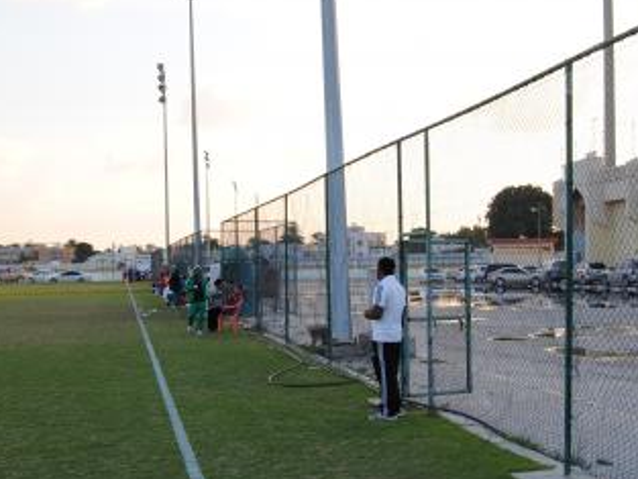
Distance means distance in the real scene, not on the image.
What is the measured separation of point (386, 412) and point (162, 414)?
251cm

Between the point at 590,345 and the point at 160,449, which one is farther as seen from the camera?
the point at 590,345

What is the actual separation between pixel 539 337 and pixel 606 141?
43.7ft

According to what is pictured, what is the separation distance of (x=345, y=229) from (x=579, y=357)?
4.19 meters

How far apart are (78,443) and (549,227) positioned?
4.93 m

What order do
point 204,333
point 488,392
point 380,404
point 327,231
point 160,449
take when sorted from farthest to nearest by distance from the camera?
point 204,333 → point 327,231 → point 488,392 → point 380,404 → point 160,449

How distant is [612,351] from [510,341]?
12.1ft

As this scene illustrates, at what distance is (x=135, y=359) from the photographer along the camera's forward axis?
16625mm

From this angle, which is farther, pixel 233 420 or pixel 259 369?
pixel 259 369

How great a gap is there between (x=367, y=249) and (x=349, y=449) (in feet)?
21.3

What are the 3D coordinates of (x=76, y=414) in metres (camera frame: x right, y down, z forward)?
(-2.75, 1.99, 10.70)

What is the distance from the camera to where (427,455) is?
829 cm

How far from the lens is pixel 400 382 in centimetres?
1150

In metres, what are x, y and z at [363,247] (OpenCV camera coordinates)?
(0.69, 0.13, 15.20)

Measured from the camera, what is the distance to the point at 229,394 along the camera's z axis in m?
12.2

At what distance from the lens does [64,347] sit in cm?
1939

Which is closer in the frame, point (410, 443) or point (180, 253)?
point (410, 443)

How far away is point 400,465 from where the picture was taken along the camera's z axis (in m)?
7.94

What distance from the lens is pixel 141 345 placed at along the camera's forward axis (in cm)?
1949

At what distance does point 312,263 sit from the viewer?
65.3 ft

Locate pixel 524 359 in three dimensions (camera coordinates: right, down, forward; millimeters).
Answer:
(3490, 2058, 16674)

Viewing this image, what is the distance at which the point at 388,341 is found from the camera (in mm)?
10106

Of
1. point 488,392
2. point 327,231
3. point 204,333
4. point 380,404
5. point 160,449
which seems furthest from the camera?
point 204,333
